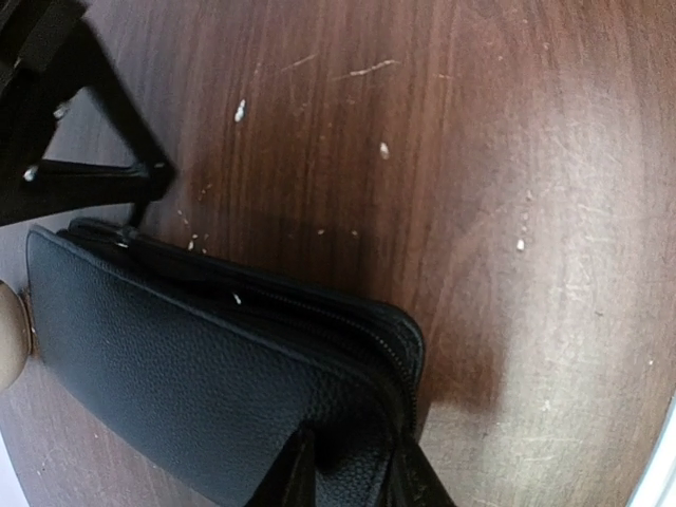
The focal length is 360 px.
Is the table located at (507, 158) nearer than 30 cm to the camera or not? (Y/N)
Y.
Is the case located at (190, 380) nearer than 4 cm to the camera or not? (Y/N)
N.
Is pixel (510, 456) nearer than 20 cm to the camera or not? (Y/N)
Y.
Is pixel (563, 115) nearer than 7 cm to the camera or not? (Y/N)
N.
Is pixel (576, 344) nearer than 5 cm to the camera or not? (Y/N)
N.
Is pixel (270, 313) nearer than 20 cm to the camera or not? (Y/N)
Y.
